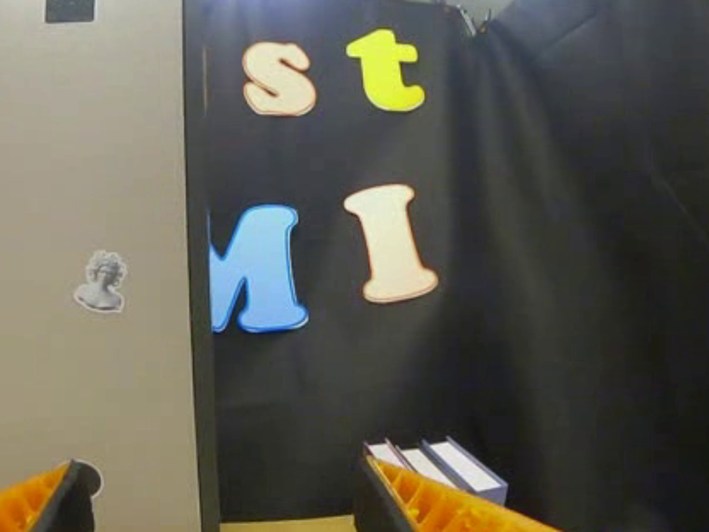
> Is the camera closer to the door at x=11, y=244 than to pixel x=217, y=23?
yes
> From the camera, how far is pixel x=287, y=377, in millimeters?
About 1079 mm from the camera.
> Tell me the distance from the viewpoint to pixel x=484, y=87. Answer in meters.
1.304 m.
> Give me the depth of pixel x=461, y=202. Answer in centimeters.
Around 125.3 cm.
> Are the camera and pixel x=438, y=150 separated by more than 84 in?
no
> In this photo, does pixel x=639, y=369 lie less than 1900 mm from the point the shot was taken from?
yes
